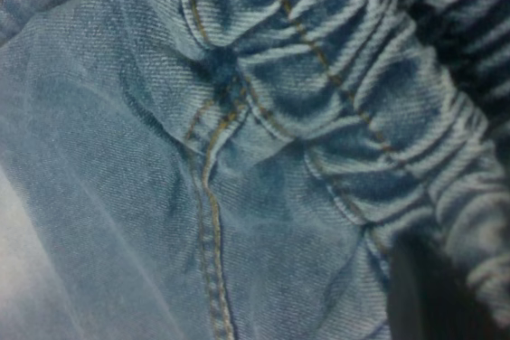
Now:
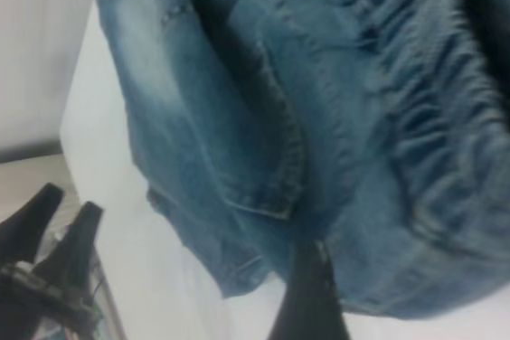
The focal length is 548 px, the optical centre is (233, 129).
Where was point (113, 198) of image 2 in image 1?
out of view
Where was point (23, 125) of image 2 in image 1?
out of view
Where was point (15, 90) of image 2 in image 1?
out of view
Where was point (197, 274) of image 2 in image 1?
out of view
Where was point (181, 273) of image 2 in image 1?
out of view
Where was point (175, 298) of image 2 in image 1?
out of view
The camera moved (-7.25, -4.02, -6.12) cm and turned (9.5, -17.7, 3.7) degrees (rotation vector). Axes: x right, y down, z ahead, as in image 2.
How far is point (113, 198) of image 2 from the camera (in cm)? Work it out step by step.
Match in image 1: out of view, so can't triangulate
Depth by eye ≈ 80.0 cm
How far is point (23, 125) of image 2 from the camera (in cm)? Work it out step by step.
Match in image 1: out of view, so can't triangulate
Depth by eye ≈ 103.7 cm
